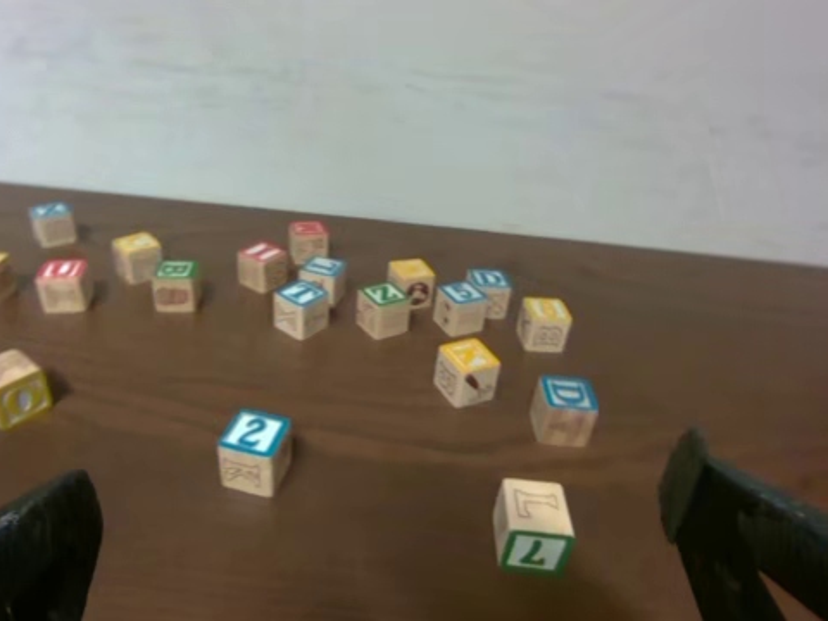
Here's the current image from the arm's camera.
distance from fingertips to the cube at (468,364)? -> 26.6 centimeters
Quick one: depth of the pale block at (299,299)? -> 40.5 centimeters
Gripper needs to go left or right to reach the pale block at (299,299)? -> left
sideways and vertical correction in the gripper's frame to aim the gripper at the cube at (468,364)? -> 5.9 centimeters to the right, 10.8 centimeters down
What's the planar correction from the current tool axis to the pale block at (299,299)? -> 5.5 centimeters to the left, 9.1 centimeters down
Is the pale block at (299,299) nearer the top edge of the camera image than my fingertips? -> yes
